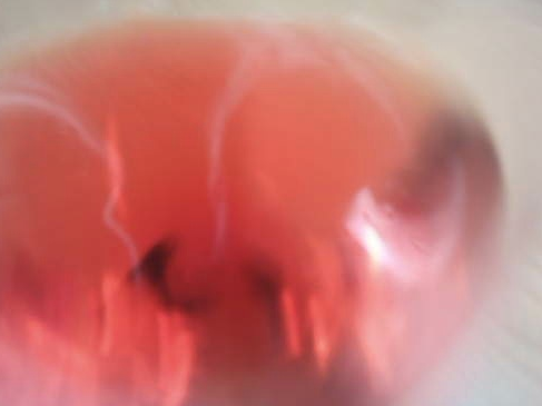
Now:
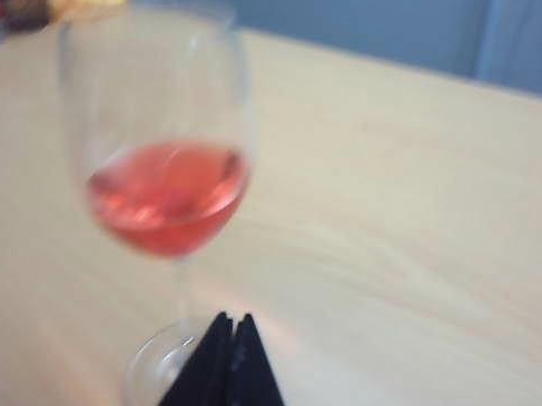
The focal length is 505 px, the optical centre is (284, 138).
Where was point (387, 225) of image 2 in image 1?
out of view
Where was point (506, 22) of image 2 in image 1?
out of view
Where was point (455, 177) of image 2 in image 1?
out of view
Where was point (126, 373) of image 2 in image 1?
out of view
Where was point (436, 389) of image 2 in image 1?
out of view
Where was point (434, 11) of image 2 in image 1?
out of view
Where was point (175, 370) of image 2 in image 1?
out of view
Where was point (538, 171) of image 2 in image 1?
out of view
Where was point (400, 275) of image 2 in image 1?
out of view
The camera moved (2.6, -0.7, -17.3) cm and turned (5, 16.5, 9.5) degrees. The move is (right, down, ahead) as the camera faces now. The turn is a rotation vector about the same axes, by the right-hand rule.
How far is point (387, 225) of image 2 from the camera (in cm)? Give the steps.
Match in image 1: out of view, so can't triangulate
Depth by eye ~ 40.3 cm
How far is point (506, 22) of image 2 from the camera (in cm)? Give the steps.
Match in image 1: out of view, so can't triangulate
Depth by eye ~ 170.7 cm
